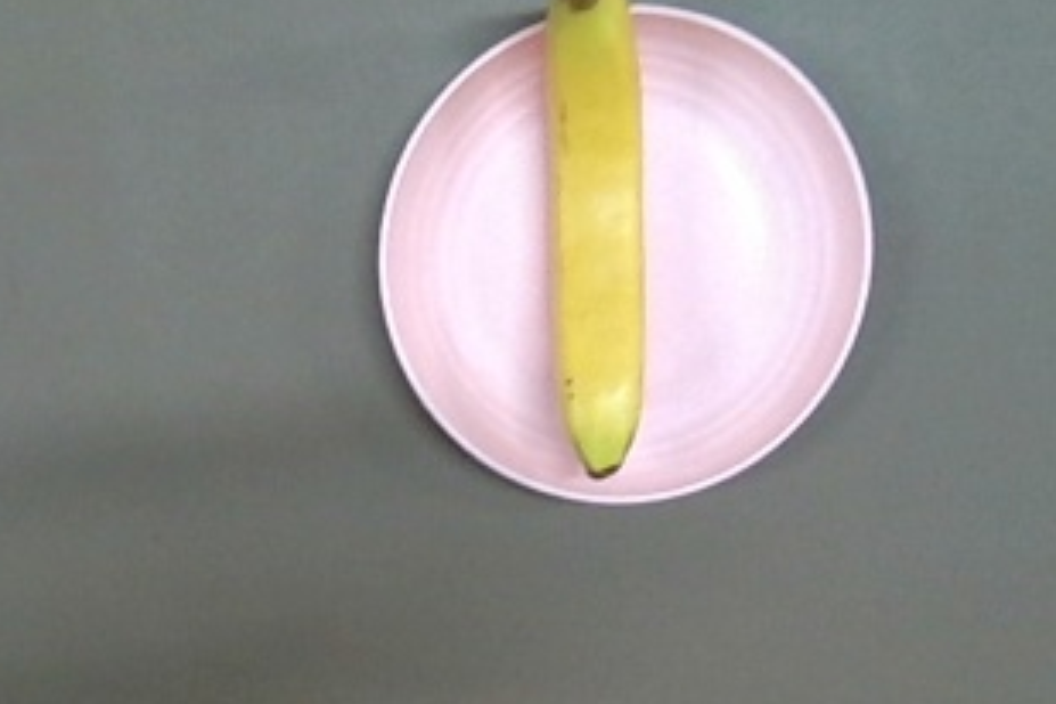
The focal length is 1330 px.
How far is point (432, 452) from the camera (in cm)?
57.5
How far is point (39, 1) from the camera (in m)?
0.539
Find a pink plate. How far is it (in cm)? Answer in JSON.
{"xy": [767, 244], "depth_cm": 54.5}
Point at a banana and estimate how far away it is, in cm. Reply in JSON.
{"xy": [592, 210], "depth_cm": 50.5}
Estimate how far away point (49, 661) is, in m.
0.603
